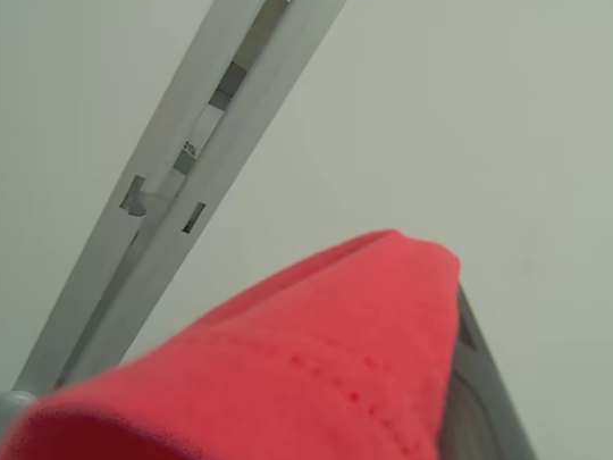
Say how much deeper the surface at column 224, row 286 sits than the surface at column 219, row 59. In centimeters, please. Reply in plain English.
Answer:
The depth of the surface at column 224, row 286 minus the depth of the surface at column 219, row 59 comes out to 11.1 centimeters.
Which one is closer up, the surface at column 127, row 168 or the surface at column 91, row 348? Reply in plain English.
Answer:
In this photo, of the surface at column 127, row 168 and the surface at column 91, row 348, the one closer to the camera is the surface at column 127, row 168.
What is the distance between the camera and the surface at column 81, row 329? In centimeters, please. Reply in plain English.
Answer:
The surface at column 81, row 329 lies at roughly 57.9 centimeters from the camera.
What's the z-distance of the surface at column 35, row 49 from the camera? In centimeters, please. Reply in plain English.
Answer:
The z-distance from the camera to the surface at column 35, row 49 is 44.3 centimeters.
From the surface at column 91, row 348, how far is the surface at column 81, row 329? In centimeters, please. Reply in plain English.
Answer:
The segment joining the surface at column 91, row 348 and the surface at column 81, row 329 has a length of 2.5 centimeters.
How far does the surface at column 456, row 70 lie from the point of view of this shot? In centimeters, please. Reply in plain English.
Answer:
From the lens, the surface at column 456, row 70 is about 50.1 centimeters away.
